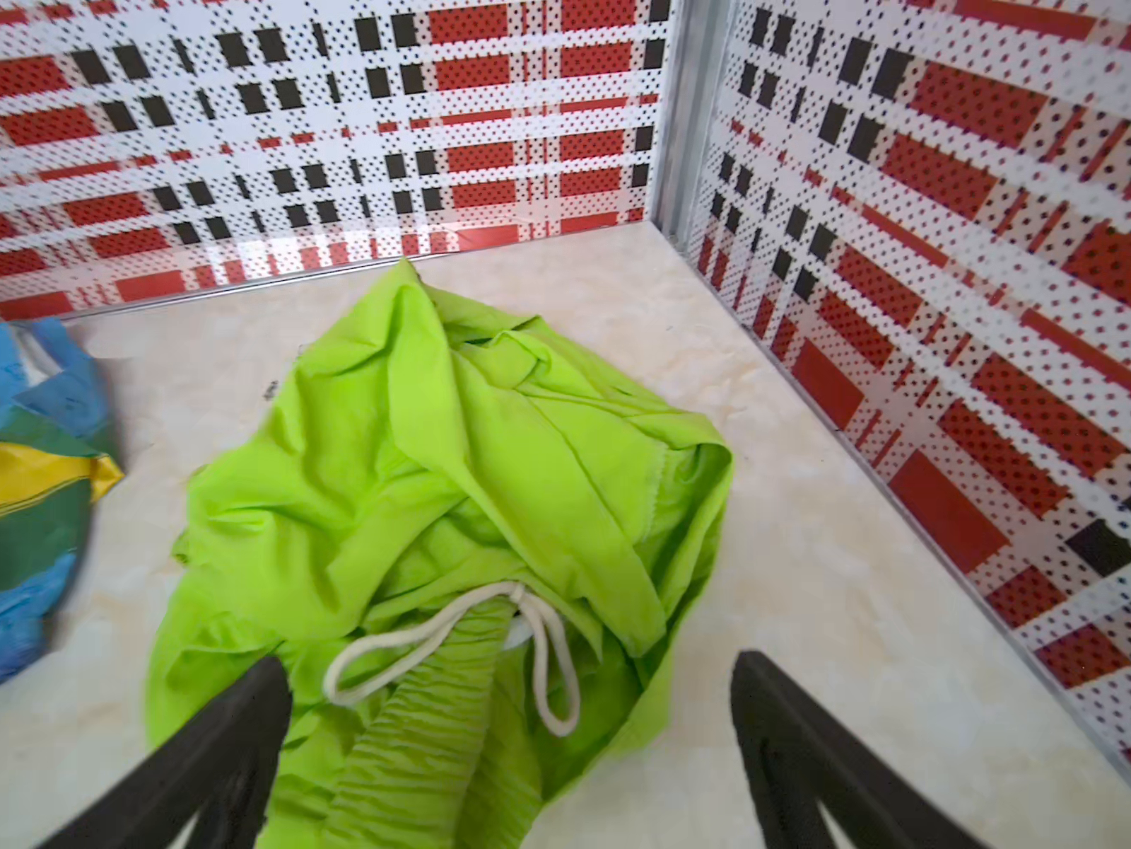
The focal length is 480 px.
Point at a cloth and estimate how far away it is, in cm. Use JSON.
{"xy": [457, 458], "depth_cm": 19.8}
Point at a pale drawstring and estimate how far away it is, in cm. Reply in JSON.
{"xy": [546, 626], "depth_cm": 18.9}
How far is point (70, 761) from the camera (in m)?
0.215
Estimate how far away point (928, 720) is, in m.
0.207
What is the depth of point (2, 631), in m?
0.243
